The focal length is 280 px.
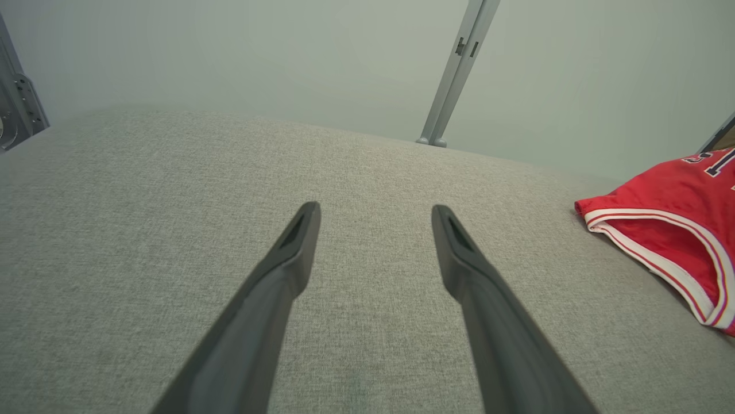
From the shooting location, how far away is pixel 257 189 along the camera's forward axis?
26.2 centimetres

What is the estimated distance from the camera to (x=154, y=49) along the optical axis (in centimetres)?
57.6

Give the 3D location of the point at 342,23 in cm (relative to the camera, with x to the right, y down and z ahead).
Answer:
(-4.7, -37.0, 58.6)

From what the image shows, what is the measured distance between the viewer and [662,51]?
66.6 cm

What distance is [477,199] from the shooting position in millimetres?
328

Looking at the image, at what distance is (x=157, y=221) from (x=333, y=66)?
0.534m

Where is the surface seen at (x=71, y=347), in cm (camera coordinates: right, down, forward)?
(-15.9, 8.0, 14.2)

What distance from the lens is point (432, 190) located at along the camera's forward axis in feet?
1.052

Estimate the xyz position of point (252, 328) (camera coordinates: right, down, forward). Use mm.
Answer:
(-26, 30, 64)

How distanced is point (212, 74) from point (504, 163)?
631mm

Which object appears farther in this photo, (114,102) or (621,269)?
(114,102)

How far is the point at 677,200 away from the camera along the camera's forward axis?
305 mm

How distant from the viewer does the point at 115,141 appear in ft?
0.925

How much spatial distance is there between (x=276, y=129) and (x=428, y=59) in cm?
44.8

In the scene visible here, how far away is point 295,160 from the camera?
0.311 metres

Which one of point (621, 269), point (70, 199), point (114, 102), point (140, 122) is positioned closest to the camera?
point (70, 199)

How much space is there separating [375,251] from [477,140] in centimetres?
67.7

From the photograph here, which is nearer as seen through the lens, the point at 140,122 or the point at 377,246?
the point at 377,246

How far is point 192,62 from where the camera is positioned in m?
0.601

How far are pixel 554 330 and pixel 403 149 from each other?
0.274 m

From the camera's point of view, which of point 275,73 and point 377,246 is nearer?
point 377,246

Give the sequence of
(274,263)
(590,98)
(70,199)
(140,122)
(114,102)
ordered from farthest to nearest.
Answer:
(590,98) > (114,102) > (140,122) > (70,199) > (274,263)

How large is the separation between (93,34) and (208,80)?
232 millimetres
